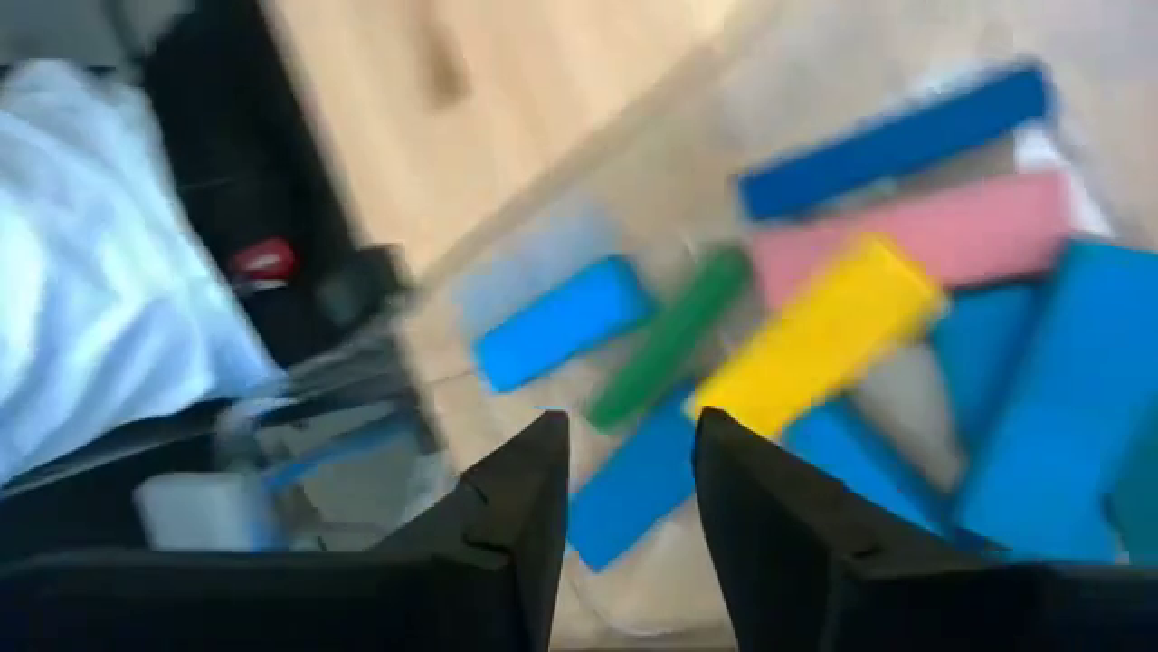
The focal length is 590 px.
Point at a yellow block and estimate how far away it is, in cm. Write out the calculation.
Location: (871, 301)
Edge pixels: (781, 312), (845, 384)
Span in pixels = sqrt((845 - 781)**2 + (384 - 312)**2) = 96 px
Physical span ~ 2.6 cm
Distance from the camera = focal length * physical span / span in pixels = 590 * 2.6 / 96 = 16.0 cm
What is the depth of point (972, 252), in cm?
14.7
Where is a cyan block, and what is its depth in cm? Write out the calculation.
Location: (597, 306)
Edge pixels: (543, 296), (577, 353)
Span in pixels = sqrt((577 - 543)**2 + (353 - 296)**2) = 66 px
Physical span ~ 2.5 cm
Distance from the camera = focal length * physical span / span in pixels = 590 * 2.5 / 66 = 22.3 cm
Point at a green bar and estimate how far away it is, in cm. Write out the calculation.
Location: (681, 325)
Edge pixels: (602, 430), (741, 249)
Span in pixels = sqrt((741 - 602)**2 + (430 - 249)**2) = 228 px
Physical span ~ 8.0 cm
Distance from the camera = focal length * physical span / span in pixels = 590 * 8.0 / 228 = 20.7 cm
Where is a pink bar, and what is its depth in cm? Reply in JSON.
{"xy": [983, 232], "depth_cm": 14.4}
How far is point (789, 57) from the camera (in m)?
0.176
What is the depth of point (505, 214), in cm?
24.2
